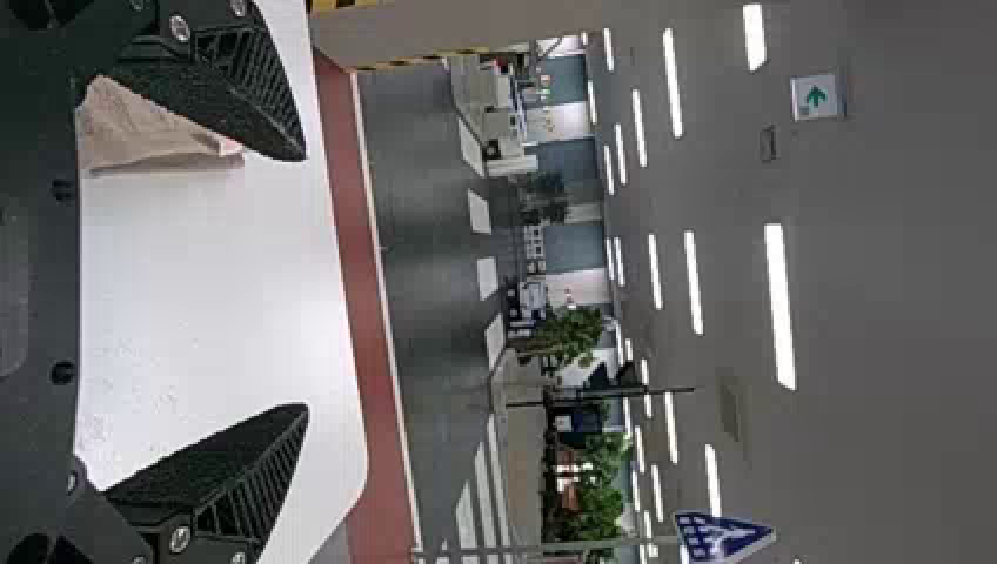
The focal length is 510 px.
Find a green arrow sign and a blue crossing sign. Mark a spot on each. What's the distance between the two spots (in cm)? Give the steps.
Green arrow sign: pixel (819, 97), depth ≈ 272.1 cm
Blue crossing sign: pixel (720, 539), depth ≈ 266.6 cm
Difference across the image ≈ 241.4 cm
Depth difference = 272.1 − 266.6 = 5.5 cm
Straight-line distance = √(difference across the image² + depth difference²) = √(241.4² + 5.5²) = 241.5 cm
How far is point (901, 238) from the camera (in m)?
2.445
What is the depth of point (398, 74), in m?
4.129
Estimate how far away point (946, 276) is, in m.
2.207
